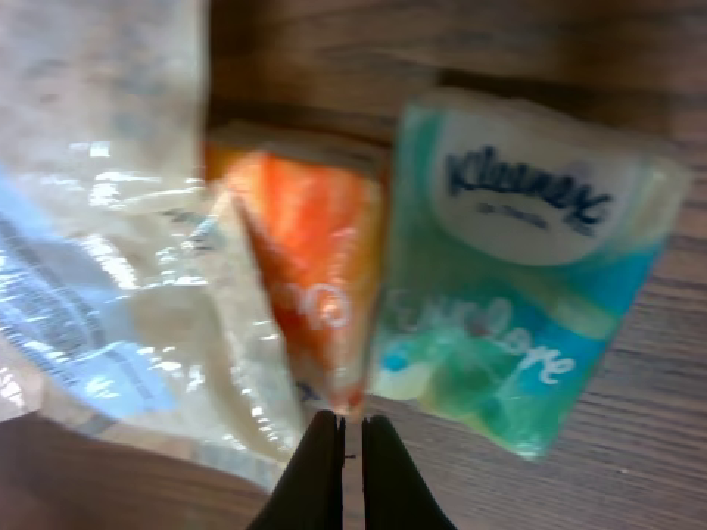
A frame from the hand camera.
The camera is separated from the surface at <97, 298> by 4.6 in.
A straight line from the surface at <177, 418> to the surface at <131, 77> would be 3.4 in long.
From the camera, the surface at <177, 418> is more distant than the surface at <650, 205> by 2.0 in.
The image puts the surface at <131, 77> at a depth of 3.5 in.
The estimated distance from the surface at <97, 298> to the surface at <650, 205> is 4.7 in.
The surface at <433, 121> has a depth from the camera of 3.5 in.
The camera is separated from the surface at <482, 337> by 3.9 in.
